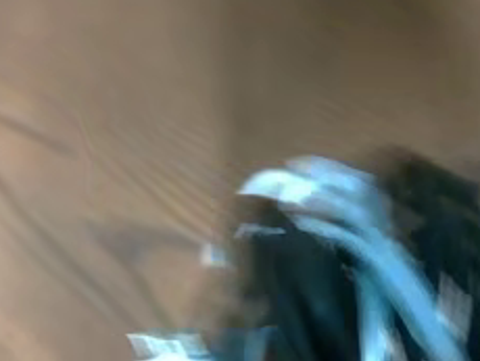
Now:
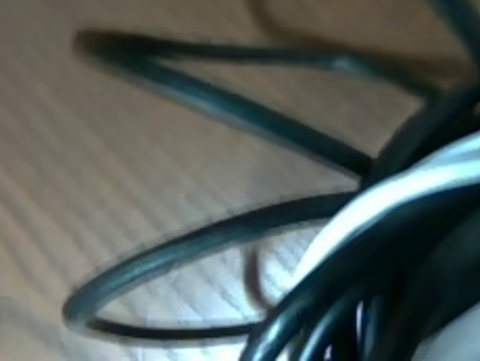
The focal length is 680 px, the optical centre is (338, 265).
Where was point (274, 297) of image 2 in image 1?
hidden
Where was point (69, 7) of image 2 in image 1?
[278, 141]
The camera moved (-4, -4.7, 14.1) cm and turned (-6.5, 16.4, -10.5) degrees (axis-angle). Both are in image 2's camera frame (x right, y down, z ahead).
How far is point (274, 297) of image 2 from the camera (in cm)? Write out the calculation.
In image 1: hidden, so can't triangulate
Estimated depth ~ 17.7 cm
